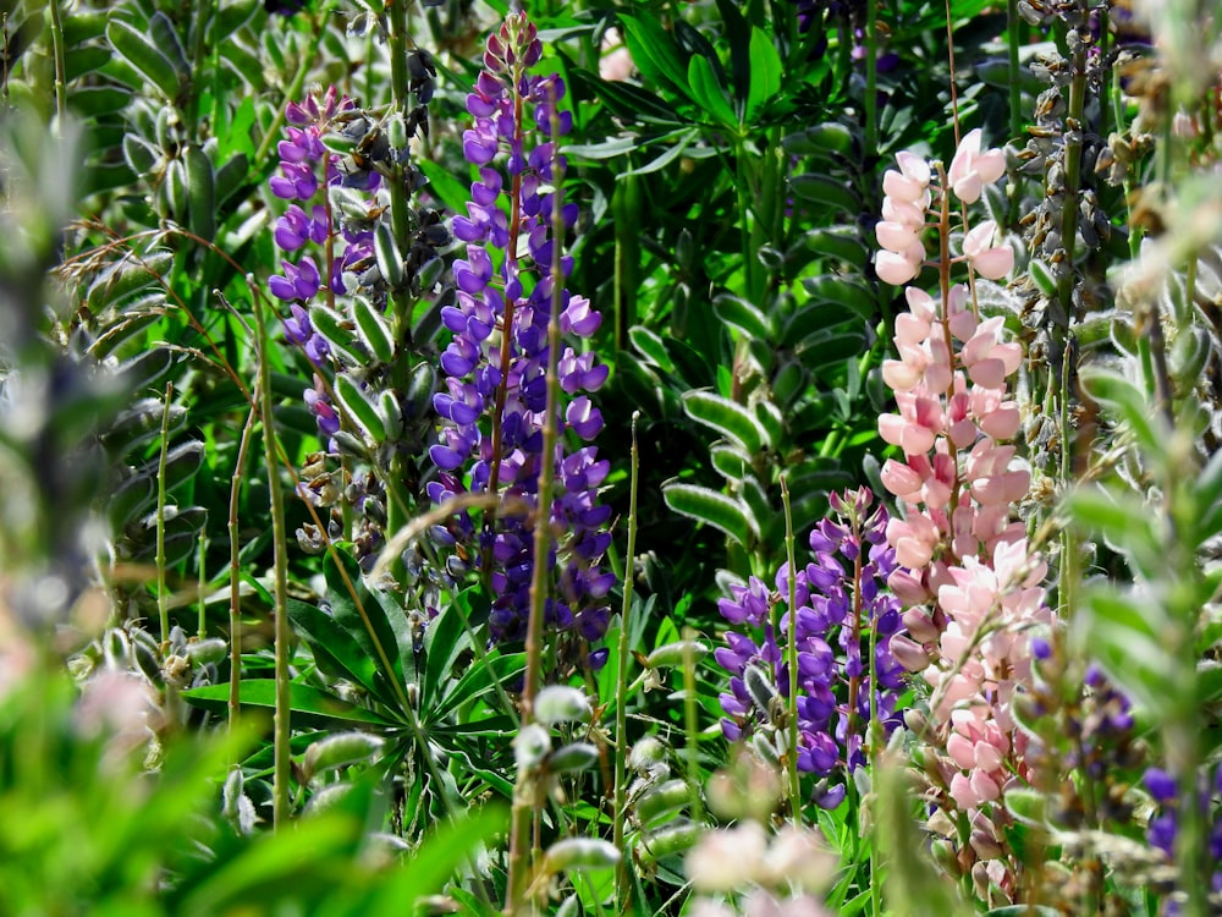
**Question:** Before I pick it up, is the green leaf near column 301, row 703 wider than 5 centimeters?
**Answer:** No.

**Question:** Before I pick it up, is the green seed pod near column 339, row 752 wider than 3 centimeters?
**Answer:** No.

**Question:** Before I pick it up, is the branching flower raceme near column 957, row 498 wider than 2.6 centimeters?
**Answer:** Yes.

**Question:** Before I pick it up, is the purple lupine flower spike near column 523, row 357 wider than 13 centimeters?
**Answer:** No.

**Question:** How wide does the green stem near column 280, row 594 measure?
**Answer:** 0.2 inches.

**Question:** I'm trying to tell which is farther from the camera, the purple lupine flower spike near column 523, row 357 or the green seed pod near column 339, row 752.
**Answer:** The purple lupine flower spike.

